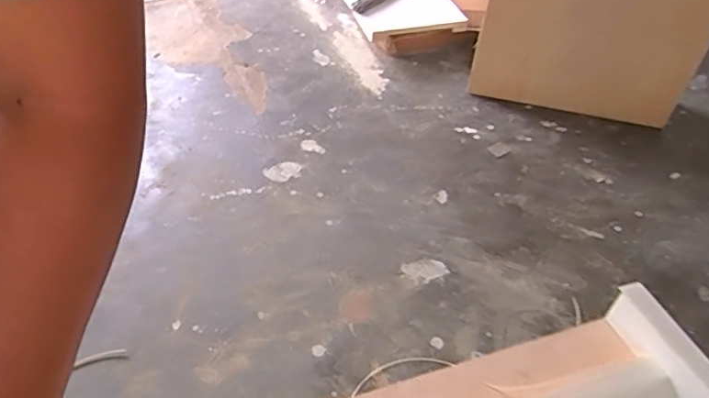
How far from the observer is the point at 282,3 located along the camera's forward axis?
6.521 ft

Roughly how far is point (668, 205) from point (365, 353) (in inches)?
33.41

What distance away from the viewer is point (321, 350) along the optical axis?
1.046 meters

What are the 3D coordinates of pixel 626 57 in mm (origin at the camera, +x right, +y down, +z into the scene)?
(691, -364, 1465)

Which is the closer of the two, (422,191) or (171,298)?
(171,298)

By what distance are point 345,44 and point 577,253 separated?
981mm

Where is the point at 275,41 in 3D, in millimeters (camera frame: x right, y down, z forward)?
(-267, -524, 1807)

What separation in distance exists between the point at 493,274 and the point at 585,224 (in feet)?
0.931

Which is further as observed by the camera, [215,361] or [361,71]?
[361,71]

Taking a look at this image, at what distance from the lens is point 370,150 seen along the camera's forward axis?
1442 millimetres

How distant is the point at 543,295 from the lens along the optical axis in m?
1.181

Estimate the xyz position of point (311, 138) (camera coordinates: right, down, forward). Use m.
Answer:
(-0.117, -0.162, 1.472)

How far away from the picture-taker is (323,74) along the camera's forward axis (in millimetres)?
1684

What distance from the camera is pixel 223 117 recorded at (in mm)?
1522

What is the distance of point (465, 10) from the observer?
177.5cm

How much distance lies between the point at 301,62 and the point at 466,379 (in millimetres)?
1402

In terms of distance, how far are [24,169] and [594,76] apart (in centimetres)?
153.2

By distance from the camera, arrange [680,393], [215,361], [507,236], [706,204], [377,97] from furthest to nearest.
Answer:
[377,97] > [706,204] > [507,236] > [215,361] > [680,393]

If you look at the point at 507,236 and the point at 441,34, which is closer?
the point at 507,236

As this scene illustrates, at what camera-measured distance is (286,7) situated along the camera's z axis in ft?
6.442

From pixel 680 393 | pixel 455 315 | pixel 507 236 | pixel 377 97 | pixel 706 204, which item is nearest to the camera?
pixel 680 393

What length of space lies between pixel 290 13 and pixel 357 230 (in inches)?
40.19

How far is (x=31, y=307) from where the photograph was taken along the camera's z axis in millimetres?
267
